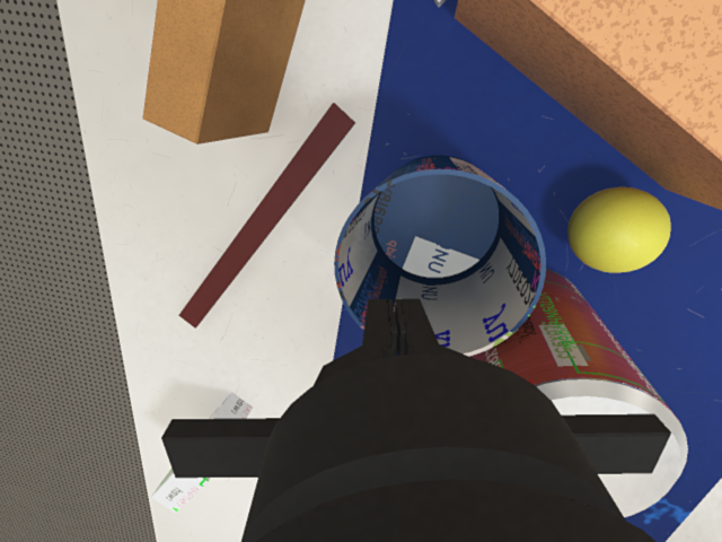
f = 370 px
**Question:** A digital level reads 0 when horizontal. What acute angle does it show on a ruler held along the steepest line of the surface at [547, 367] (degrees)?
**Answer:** 90

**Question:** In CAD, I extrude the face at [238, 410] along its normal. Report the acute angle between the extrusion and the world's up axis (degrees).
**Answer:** 90

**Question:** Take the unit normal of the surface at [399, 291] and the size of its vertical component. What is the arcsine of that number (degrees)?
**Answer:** 3

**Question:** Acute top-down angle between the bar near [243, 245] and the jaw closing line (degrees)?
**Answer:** 49

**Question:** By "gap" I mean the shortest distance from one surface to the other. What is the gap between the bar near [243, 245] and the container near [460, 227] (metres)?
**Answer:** 0.034

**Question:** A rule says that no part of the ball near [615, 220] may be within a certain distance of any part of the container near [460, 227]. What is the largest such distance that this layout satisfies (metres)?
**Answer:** 0.029

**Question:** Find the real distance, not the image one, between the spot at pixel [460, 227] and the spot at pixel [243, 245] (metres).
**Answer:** 0.142

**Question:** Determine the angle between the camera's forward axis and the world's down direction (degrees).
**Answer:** 26

